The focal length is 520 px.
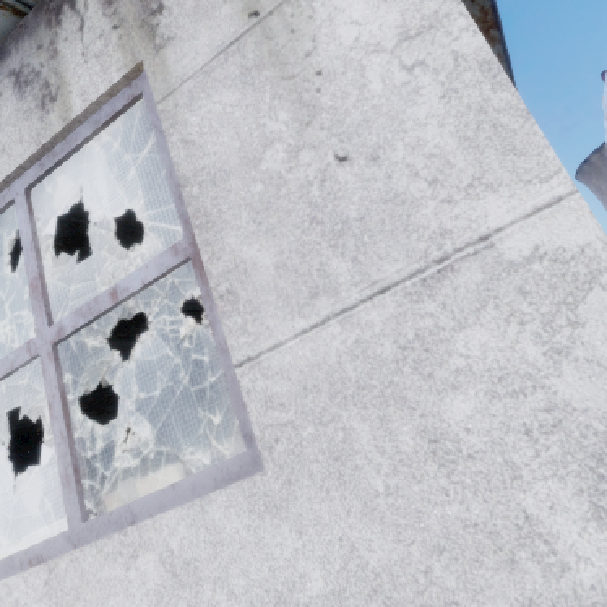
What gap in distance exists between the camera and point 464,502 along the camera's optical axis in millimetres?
1624

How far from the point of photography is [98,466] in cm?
1896

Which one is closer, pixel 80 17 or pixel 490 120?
pixel 490 120

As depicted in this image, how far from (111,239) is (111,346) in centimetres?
475

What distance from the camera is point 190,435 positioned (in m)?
20.3

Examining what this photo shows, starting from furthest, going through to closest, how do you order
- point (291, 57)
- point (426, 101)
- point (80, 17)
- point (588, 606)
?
point (80, 17), point (291, 57), point (426, 101), point (588, 606)

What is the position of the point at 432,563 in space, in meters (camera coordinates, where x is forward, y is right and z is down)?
(1.66, 0.41, 0.81)

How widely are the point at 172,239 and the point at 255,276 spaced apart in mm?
5259

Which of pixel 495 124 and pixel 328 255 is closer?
pixel 495 124

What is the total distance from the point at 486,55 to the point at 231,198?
45.1 inches

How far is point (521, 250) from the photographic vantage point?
161 cm

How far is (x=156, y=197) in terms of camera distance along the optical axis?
5899mm

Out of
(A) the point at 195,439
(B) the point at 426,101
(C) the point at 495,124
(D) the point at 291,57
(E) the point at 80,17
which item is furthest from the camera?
(A) the point at 195,439

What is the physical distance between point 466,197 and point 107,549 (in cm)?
209

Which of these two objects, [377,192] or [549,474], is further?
[377,192]

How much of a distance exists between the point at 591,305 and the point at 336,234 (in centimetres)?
90

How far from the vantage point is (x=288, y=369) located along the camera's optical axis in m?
2.00

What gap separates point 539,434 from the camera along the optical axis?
154cm

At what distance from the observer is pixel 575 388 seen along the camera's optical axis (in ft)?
4.92

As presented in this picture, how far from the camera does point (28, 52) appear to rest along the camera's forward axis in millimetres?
3180

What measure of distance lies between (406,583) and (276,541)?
49cm

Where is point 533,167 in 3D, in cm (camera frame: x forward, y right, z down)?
(162, 74, -44)

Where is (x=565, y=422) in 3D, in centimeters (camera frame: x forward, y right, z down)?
(150, 77, 35)
